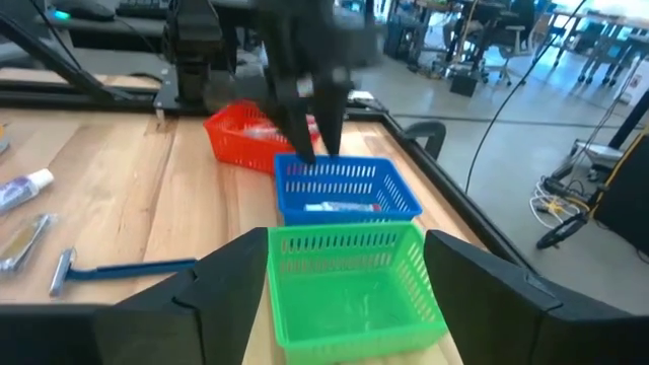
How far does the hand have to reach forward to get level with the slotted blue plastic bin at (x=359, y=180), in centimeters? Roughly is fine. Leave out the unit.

32

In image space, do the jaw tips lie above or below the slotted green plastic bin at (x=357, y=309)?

above

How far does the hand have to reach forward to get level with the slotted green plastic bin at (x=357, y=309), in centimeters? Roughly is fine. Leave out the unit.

14

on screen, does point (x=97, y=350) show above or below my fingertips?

below

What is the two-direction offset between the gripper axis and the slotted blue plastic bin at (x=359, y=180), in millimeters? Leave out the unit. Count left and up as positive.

(-39, -93)

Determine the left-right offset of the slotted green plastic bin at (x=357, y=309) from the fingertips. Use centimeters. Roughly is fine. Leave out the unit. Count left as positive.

-2

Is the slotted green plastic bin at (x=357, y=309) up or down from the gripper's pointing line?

down

